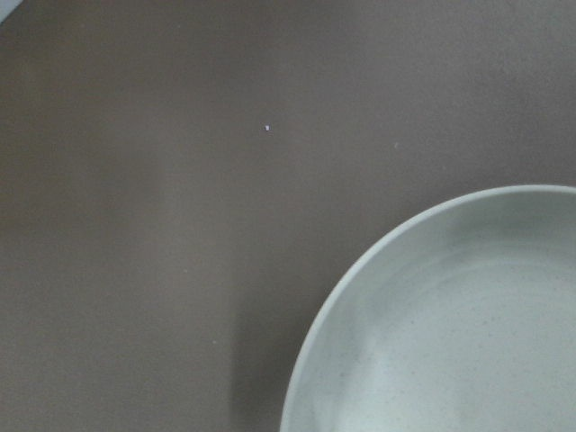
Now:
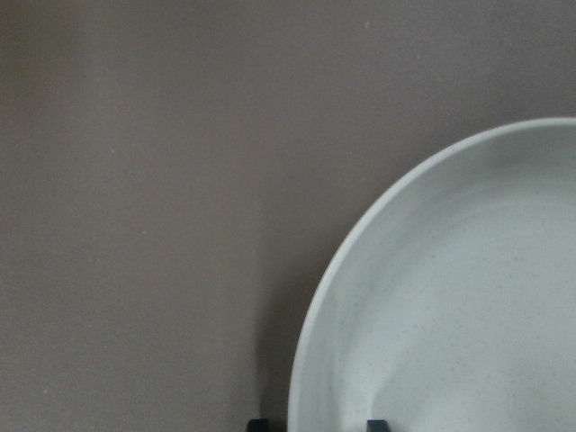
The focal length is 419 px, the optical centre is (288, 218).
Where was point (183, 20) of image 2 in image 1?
[240, 157]
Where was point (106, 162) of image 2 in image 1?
[181, 280]
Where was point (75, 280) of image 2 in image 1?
[155, 389]
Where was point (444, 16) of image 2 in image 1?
[460, 132]
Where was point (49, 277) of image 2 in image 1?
[132, 388]
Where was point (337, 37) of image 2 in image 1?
[369, 158]
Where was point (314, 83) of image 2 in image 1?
[354, 198]
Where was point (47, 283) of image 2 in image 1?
[131, 394]
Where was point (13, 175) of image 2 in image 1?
[103, 297]
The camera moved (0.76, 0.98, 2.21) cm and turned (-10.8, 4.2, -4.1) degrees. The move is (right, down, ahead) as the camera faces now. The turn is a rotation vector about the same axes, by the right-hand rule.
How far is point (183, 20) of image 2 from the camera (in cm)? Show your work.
Match in image 1: (240, 157)
Lens distortion: small
Corrected for the turn = (240, 157) rotated by (10.8, -4.2, 4.1) degrees = (213, 67)
Shift in y = 67 - 20 = 47 px
Pixels from centre = 67 - 218 = -151 px
Depth = (focal length · move down - pixels from centre · move ahead) / shift = (419 · 0.98 - (-151) · 2.21) / 47 = (410.62 - (-333.71)) / 47 = 744.33 / 47 = 15.8 cm
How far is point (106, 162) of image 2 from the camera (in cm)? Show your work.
Match in image 1: (181, 280)
Lens distortion: small
Corrected for the turn = (181, 280) rotated by (10.8, -4.2, 4.1) degrees = (147, 192)
Shift in x = 147 - 106 = 41 px
Pixels from centre = 147 - 288 = -141 px
Depth = (focal length · move right - pixels from centre · move ahead) / shift = (419 · 0.76 - (-141) · 2.21) / 41 = (318.44 - (-311.61)) / 41 = 630.05 / 41 = 15.4 cm
